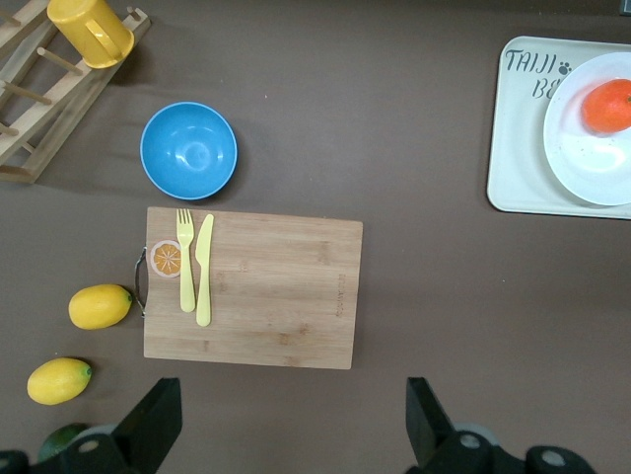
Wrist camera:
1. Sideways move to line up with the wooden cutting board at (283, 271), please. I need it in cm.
Something like 4.5 cm to the left.
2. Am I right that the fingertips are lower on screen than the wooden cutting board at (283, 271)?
Yes.
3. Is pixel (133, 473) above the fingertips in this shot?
No.
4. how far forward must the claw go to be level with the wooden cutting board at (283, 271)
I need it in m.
About 0.425 m, forward only.
